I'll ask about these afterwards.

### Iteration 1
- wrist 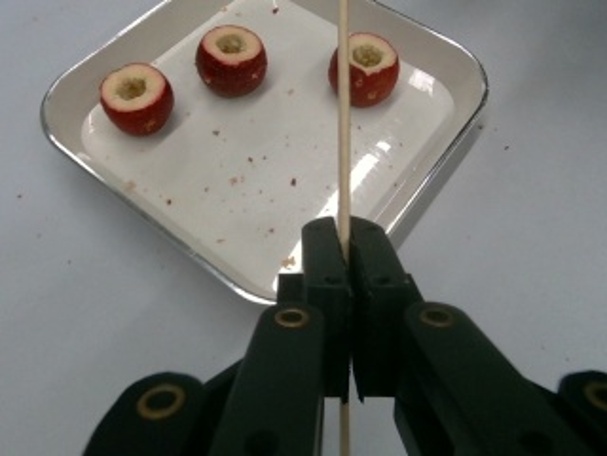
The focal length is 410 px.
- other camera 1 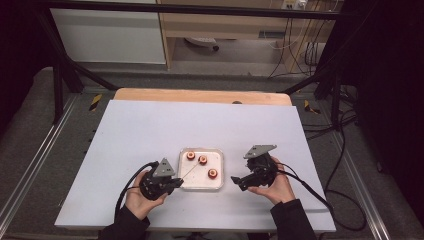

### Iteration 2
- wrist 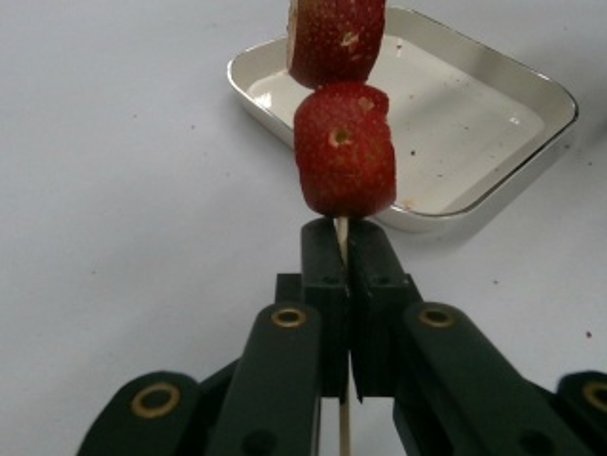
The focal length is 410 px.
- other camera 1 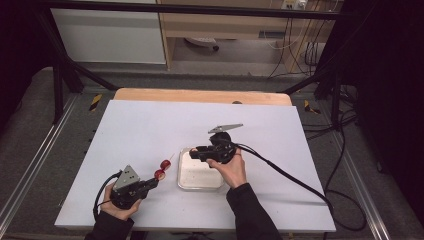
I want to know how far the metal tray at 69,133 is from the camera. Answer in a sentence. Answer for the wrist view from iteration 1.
I'd estimate 170 mm.
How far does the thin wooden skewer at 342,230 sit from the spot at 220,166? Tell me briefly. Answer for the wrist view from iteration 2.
121 mm or so.
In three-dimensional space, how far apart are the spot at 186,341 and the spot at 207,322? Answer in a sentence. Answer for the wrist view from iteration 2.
They're about 10 mm apart.
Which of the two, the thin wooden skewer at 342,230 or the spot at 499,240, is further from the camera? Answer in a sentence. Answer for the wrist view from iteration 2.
The farther one is the spot at 499,240.
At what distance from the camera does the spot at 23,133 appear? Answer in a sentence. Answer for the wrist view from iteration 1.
That's 180 mm.
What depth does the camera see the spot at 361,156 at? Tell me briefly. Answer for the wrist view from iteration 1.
About 178 mm.
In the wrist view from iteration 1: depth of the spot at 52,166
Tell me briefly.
Somewhere near 174 mm.
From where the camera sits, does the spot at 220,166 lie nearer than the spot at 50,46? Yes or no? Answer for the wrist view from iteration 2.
yes
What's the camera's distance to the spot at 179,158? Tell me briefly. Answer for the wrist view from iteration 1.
174 mm, roughly.
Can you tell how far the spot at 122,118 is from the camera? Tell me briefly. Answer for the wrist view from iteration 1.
164 mm or so.
